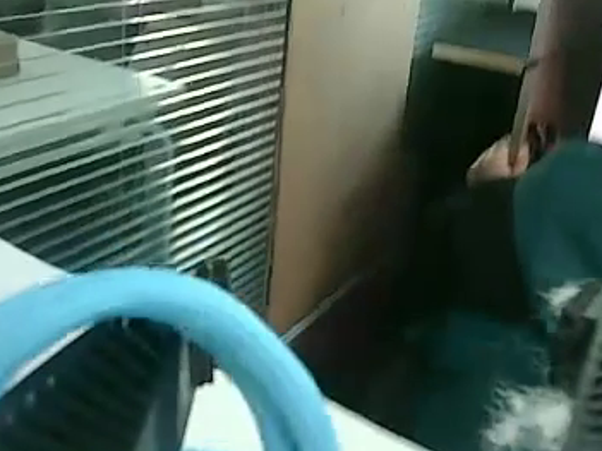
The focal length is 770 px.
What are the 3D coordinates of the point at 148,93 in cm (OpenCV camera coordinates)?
(-19.6, -16.9, 97.6)

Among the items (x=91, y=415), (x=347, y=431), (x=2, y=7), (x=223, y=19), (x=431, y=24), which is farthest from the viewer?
(x=431, y=24)

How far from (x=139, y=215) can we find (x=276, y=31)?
0.359m

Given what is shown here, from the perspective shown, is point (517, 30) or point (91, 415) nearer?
point (91, 415)

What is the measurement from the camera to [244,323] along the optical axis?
0.112m

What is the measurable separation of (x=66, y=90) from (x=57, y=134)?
0.052 m

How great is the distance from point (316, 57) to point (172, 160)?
0.337m

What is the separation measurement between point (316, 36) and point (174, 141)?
1.093 ft

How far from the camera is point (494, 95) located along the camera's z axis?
63.59 inches

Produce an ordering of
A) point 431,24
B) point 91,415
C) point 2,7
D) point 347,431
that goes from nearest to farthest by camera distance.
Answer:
1. point 91,415
2. point 347,431
3. point 2,7
4. point 431,24

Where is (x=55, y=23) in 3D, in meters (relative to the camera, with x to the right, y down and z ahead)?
(-0.271, -0.224, 0.835)

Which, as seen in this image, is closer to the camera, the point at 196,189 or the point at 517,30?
the point at 196,189

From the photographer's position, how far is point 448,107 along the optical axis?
65.47 inches

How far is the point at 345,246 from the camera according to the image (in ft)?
4.816

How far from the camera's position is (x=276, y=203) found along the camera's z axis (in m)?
1.239

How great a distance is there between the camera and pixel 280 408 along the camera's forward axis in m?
0.107

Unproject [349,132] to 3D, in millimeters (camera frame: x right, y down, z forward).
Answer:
(86, -165, 1371)

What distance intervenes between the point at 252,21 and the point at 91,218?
0.377 m

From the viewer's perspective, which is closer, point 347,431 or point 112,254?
point 347,431

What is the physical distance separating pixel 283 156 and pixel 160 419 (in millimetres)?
1127

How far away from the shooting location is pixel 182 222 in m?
1.074

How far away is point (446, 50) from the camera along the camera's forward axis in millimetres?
1600

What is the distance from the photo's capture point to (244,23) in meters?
1.080
